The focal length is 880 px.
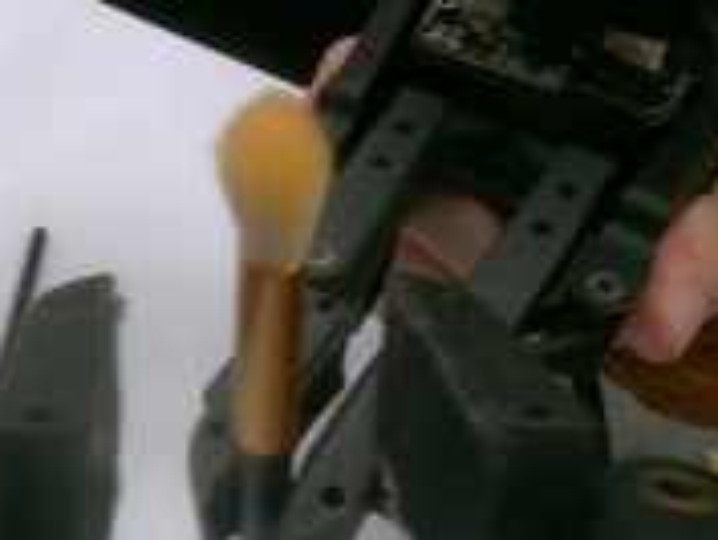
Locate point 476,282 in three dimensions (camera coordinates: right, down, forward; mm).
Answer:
(18, 2, 148)

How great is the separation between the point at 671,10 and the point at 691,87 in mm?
16

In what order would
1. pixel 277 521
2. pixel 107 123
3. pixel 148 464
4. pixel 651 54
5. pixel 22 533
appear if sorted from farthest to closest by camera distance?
pixel 107 123 > pixel 148 464 > pixel 651 54 > pixel 277 521 > pixel 22 533

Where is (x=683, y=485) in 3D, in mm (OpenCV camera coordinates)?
(25, 17, 75)

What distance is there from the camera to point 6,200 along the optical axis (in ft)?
1.120

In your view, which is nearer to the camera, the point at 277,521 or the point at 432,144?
the point at 277,521

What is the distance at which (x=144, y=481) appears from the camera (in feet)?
0.889

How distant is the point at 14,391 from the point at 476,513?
0.042 metres

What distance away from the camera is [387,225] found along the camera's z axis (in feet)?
0.543

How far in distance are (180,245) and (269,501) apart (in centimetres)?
26.8

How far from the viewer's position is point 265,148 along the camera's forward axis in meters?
0.067

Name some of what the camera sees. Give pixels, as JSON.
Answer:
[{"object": "makeup brush", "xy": [265, 339]}]

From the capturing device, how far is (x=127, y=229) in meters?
0.359

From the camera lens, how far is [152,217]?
0.371 m

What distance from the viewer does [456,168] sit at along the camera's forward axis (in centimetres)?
18.5

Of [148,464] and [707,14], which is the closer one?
[707,14]

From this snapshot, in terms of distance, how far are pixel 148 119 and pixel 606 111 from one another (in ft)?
0.987

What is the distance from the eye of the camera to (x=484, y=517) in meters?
0.075
